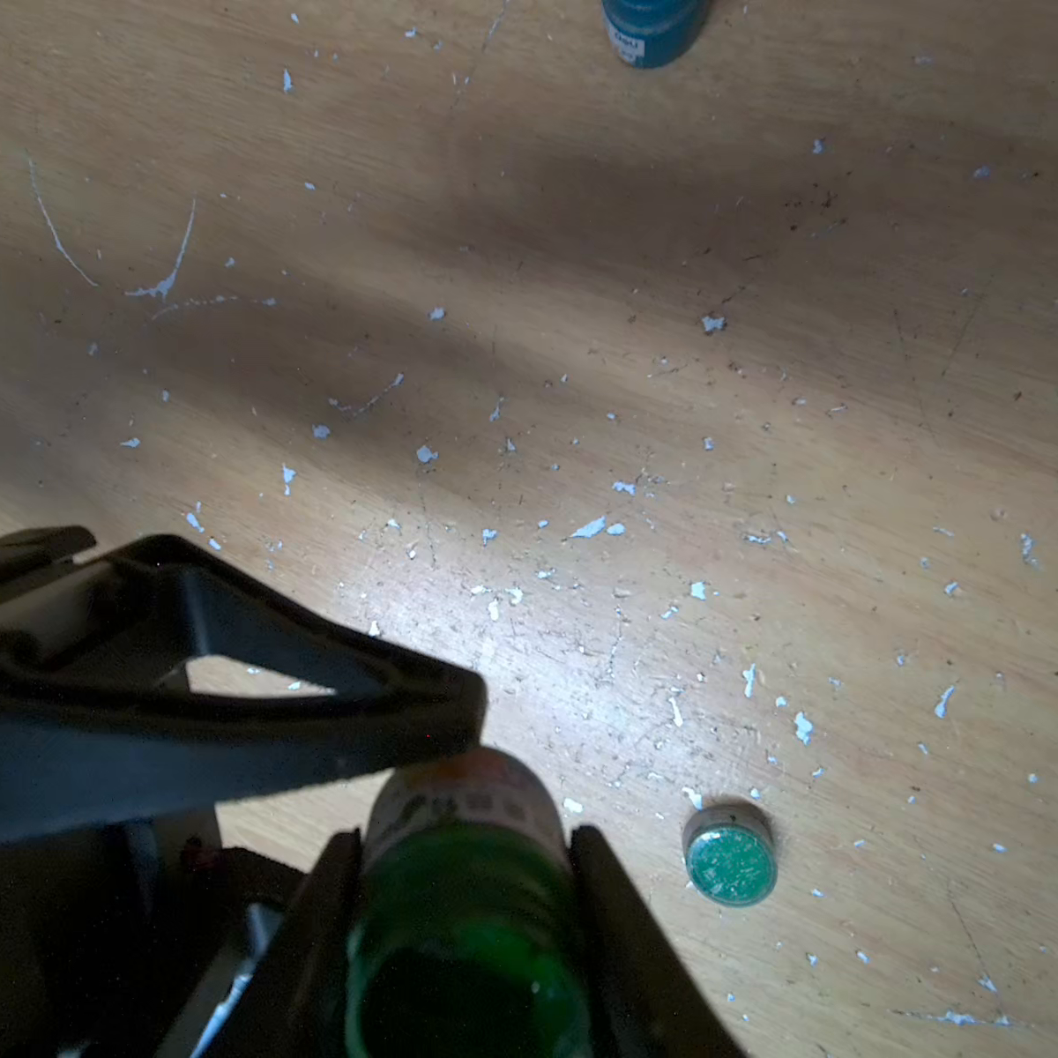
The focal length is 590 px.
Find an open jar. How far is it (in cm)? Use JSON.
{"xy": [464, 924], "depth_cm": 7.0}
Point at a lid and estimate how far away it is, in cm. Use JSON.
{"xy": [728, 860], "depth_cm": 22.9}
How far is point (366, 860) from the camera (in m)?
0.083
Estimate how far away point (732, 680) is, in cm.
22.7
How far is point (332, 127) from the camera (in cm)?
23.7
